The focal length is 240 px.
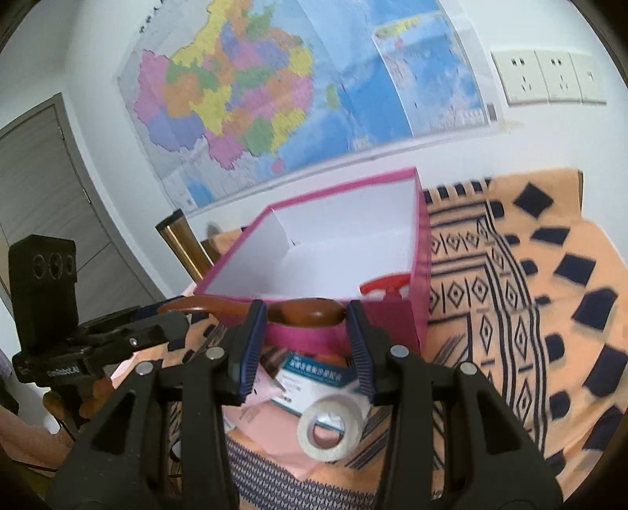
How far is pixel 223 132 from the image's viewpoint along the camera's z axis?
483 millimetres

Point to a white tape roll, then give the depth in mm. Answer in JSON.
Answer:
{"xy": [326, 432], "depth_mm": 174}

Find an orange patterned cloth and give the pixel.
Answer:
(550, 274)

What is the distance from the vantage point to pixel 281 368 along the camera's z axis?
25.3 cm

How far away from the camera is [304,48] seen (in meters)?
0.304

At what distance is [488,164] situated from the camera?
286 millimetres

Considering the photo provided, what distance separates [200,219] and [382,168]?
58.4 centimetres

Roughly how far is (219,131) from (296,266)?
0.353 meters

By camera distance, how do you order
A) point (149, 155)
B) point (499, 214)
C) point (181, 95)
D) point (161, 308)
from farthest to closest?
point (149, 155) > point (181, 95) > point (499, 214) > point (161, 308)

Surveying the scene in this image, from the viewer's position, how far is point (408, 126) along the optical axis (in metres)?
0.321

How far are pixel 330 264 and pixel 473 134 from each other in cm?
32.4

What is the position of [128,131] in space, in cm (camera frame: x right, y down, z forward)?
(-65.2, -42.8, 64.3)

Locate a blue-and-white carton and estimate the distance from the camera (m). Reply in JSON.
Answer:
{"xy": [314, 377], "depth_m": 0.226}

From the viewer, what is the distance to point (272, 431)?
0.599 feet

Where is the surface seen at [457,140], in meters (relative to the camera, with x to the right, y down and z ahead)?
(0.237, -0.164, 0.294)

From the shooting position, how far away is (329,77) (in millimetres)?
323

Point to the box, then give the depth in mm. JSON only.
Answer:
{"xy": [353, 242], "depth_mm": 429}

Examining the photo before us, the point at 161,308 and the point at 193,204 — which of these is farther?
the point at 193,204

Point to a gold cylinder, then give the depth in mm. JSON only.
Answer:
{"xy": [181, 243], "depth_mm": 541}

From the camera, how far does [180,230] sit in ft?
1.750

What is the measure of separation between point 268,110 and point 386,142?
9.00 inches

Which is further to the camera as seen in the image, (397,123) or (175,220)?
(175,220)
